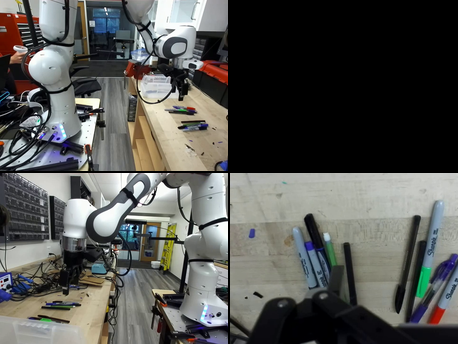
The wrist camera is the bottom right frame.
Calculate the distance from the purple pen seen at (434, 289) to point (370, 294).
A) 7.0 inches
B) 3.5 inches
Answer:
B
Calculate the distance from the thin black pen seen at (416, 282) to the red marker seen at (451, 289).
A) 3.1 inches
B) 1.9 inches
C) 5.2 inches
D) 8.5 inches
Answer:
B
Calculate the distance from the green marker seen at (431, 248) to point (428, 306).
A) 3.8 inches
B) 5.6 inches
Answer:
A
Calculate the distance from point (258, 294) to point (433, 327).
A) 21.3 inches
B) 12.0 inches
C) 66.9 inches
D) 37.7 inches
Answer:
B
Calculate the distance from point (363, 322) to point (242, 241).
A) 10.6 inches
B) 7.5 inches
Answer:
A
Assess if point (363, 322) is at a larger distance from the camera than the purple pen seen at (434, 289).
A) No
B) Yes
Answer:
A
